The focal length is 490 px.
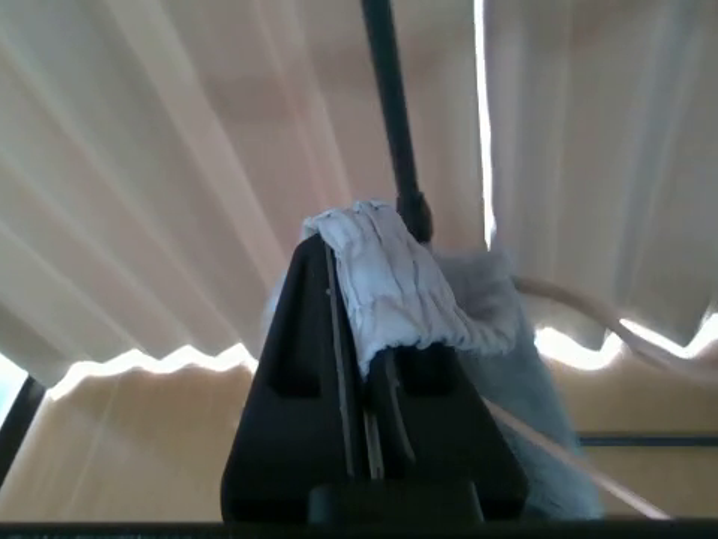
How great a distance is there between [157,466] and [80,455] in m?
0.258

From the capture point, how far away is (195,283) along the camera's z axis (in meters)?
1.050

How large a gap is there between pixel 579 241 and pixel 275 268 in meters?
0.566

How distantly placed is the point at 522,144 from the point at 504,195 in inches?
3.81

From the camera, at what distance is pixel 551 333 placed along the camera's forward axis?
109.1 centimetres

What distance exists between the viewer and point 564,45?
0.625 meters

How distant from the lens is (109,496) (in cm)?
116.0

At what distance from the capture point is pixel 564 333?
1087mm

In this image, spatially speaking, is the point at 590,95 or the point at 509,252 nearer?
the point at 590,95

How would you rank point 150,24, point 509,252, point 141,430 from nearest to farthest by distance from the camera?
point 150,24 < point 509,252 < point 141,430

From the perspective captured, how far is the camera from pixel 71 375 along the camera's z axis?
1.413 m

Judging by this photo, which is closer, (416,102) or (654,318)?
(416,102)

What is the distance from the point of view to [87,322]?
1.223m

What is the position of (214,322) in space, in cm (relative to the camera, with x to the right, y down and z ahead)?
(-35.6, 13.0, 116.2)

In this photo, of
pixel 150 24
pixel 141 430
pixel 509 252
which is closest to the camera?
pixel 150 24

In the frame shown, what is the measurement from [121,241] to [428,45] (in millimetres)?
706

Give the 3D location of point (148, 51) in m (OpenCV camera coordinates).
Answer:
(-0.297, -0.309, 0.654)

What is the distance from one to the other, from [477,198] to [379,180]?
0.163m

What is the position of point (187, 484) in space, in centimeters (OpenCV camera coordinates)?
(-41.6, 52.2, 113.5)

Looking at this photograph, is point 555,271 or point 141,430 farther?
point 141,430

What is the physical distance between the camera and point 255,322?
45.51 inches

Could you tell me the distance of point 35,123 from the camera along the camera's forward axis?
0.751 meters

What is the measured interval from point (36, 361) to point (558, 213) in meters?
1.413
